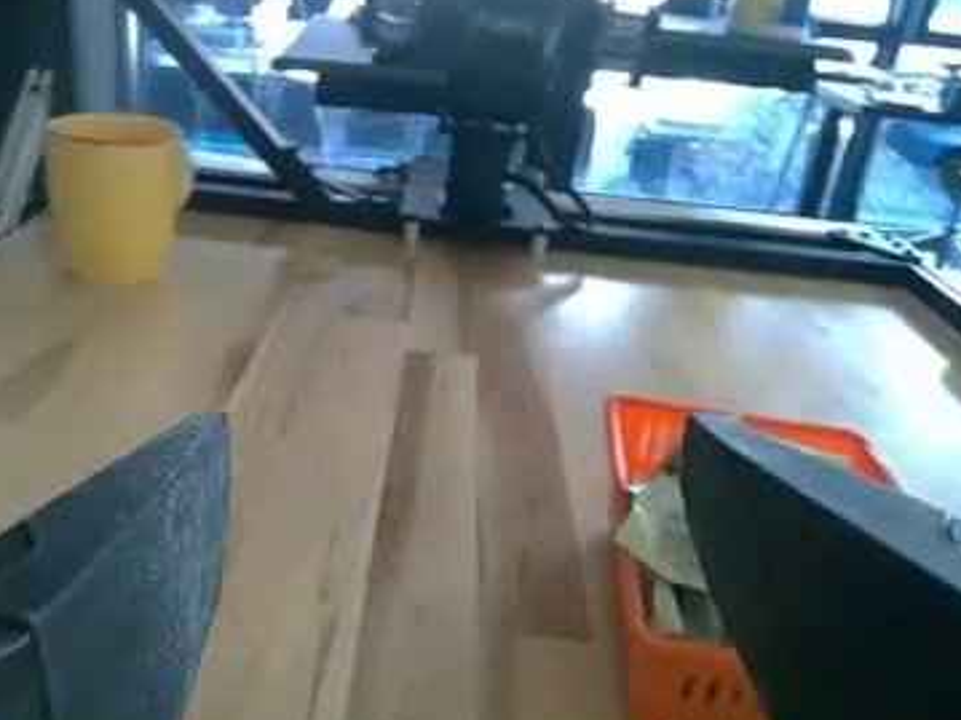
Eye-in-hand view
### Before grasping the orange bin located at (697, 718), does the gripper need to go left?
Options: No | Yes
No

### How big a vertical shift, in the gripper frame, aims the gripper at the orange bin located at (697, 718)?
Options: down 15.8 cm | up 15.8 cm
down 15.8 cm

### How far forward until the jaws are level with the orange bin located at (697, 718)?
Options: 10.7 cm | 4.1 cm | 6.6 cm | 17.4 cm
10.7 cm

